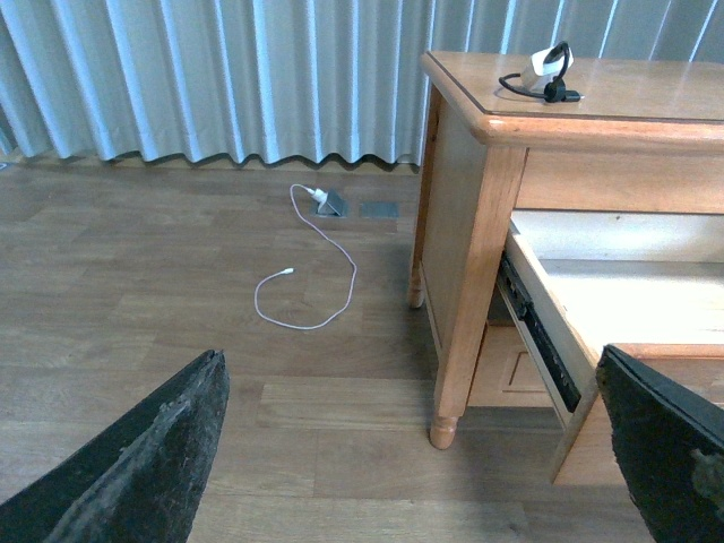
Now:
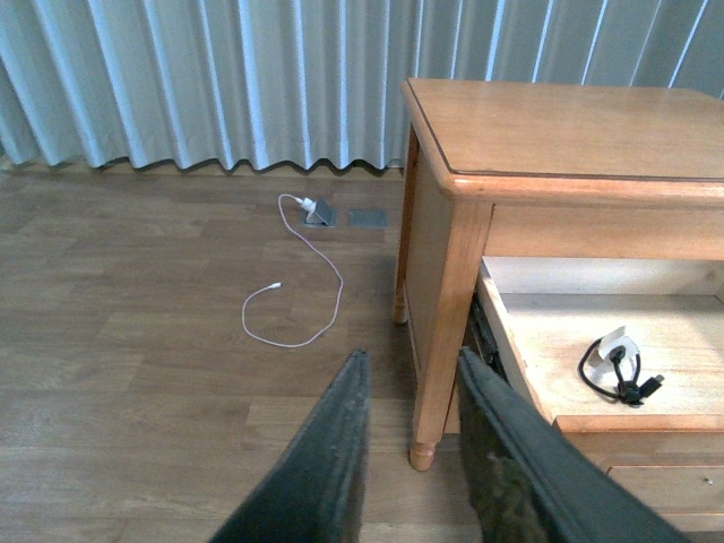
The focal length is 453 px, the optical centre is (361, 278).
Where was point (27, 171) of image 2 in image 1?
[39, 164]
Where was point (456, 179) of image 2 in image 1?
[491, 119]
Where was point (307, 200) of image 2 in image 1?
[318, 191]
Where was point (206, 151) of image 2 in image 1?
[217, 144]
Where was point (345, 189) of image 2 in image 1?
[356, 182]
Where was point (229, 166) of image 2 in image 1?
[239, 160]
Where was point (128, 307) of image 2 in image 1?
[139, 290]
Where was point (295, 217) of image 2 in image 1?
[307, 208]
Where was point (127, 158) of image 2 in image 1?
[138, 152]
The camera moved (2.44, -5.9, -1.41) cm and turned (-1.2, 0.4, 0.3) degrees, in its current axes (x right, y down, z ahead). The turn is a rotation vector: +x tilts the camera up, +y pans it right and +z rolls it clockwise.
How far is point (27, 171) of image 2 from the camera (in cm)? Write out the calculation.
In image 1: (39, 164)
Lens distortion: small
With the camera's turn undone = (39, 164) rotated by (1.2, -0.4, -0.3) degrees = (32, 155)
Shift in y = 155 - 171 = -16 px
Pixels from centre = 155 - 278 = -123 px
Depth = (focal length * move down - pixels from centre * move ahead) / shift = (453 * (-5.9) - (-123) * (-1.41)) / (-16) = (-2672.7 - 173.43) / (-16) = -2846.13 / (-16) = 177.9 cm
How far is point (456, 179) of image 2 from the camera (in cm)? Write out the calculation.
In image 1: (491, 119)
Lens distortion: small
With the camera's turn undone = (491, 119) rotated by (1.2, -0.4, -0.3) degrees = (488, 108)
Shift in y = 108 - 179 = -71 px
Pixels from centre = 108 - 278 = -170 px
Depth = (focal length * move down - pixels from centre * move ahead) / shift = (453 * (-5.9) - (-170) * (-1.41)) / (-71) = (-2672.7 - 239.7) / (-71) = -2912.4 / (-71) = 41.0 cm
